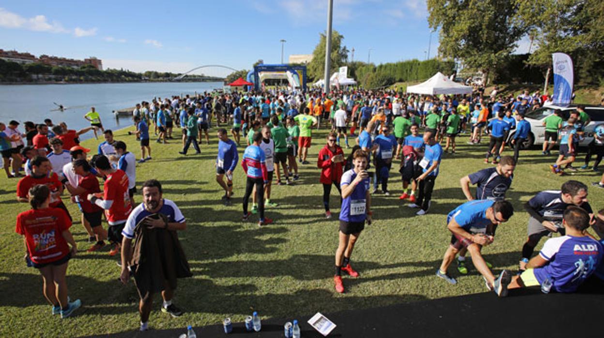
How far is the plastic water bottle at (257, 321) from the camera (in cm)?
229.9
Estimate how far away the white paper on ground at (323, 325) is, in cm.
233.6
